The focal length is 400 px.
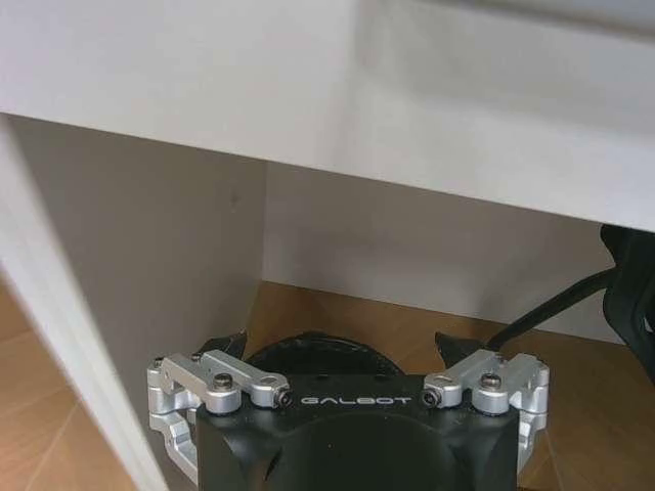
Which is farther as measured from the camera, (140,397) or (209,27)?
(140,397)

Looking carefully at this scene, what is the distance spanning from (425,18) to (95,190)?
17.3cm

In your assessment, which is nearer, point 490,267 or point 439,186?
point 439,186

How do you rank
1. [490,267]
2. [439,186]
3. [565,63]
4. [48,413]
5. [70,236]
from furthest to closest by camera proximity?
[490,267]
[48,413]
[70,236]
[439,186]
[565,63]

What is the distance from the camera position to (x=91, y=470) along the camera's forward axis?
564 mm

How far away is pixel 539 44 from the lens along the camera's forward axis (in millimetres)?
80

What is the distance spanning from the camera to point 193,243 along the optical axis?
362 mm

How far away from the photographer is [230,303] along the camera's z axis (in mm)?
573

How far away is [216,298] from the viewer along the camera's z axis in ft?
1.58

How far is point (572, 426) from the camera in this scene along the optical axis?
28.16 inches

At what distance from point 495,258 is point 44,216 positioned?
0.73m

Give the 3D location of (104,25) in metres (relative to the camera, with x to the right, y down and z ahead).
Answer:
(-0.049, -0.050, 0.088)

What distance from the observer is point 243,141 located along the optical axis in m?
0.10

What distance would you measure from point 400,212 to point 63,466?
643 mm

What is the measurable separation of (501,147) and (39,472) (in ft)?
2.36

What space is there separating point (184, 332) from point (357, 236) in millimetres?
430

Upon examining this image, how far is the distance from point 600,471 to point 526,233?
0.42 meters

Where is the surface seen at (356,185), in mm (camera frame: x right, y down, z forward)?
(55, -107, 674)

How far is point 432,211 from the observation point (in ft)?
2.27

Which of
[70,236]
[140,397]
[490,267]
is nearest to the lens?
[70,236]

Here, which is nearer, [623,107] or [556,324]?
[623,107]

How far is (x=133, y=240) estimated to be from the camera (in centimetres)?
24.2

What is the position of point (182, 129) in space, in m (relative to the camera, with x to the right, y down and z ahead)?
(-0.037, -0.031, 0.104)
